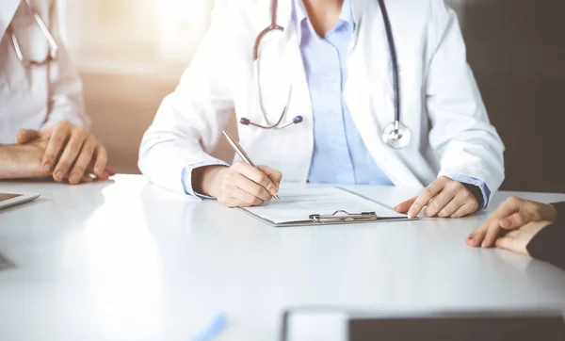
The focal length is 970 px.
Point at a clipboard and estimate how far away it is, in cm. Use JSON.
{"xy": [334, 214], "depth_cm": 137.9}
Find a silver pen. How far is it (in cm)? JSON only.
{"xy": [242, 154], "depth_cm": 152.6}
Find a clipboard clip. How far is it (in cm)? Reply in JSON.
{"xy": [344, 217], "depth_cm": 135.9}
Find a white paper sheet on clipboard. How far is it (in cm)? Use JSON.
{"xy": [317, 204], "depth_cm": 147.5}
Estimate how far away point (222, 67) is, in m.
1.909
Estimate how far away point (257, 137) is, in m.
1.894
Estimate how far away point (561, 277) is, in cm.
113.6
